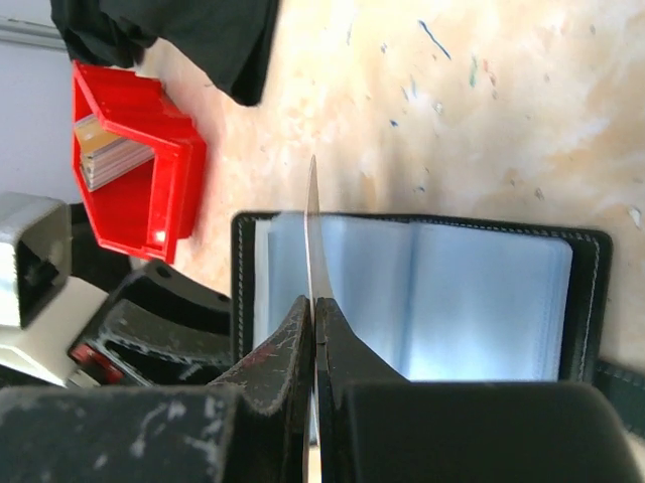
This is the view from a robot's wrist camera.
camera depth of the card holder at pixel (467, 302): 15.9 cm
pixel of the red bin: (154, 192)
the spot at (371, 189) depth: 21.8 cm
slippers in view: No
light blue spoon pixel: No light blue spoon in this image
